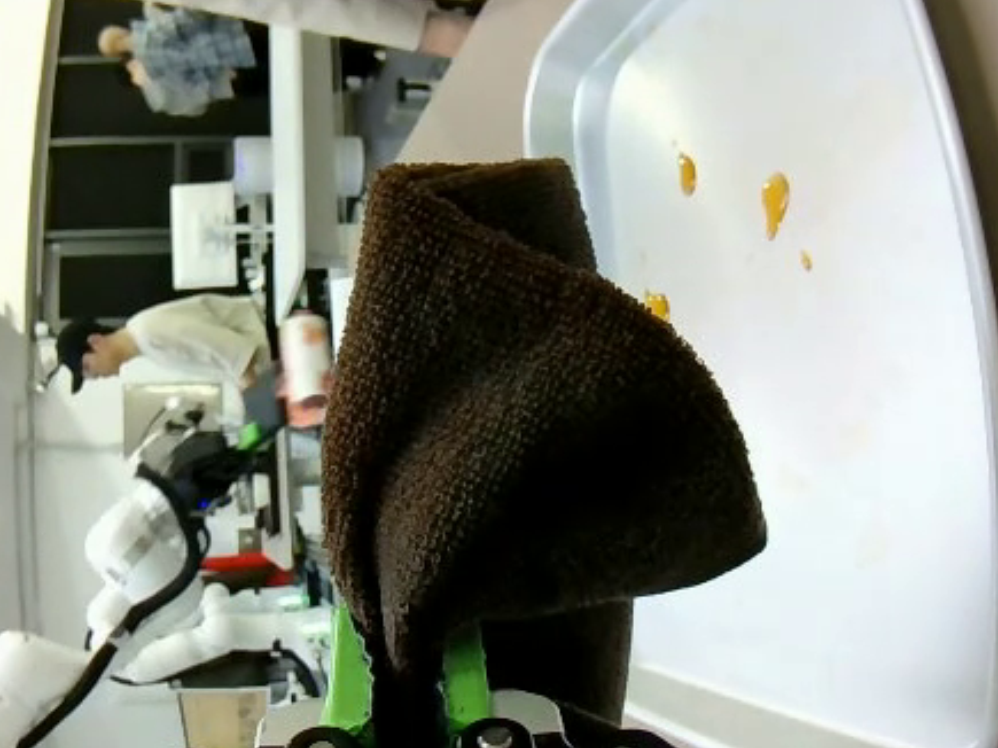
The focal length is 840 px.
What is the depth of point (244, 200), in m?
5.39
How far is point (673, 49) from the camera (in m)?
0.35
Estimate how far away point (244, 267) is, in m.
5.49
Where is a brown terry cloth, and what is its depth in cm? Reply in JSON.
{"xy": [538, 457], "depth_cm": 11.2}
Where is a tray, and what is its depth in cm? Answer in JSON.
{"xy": [751, 37], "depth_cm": 29.7}
